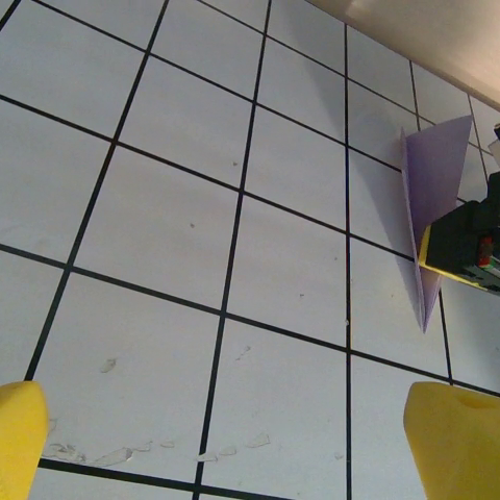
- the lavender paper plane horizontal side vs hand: right
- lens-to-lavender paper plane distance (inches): 15.5
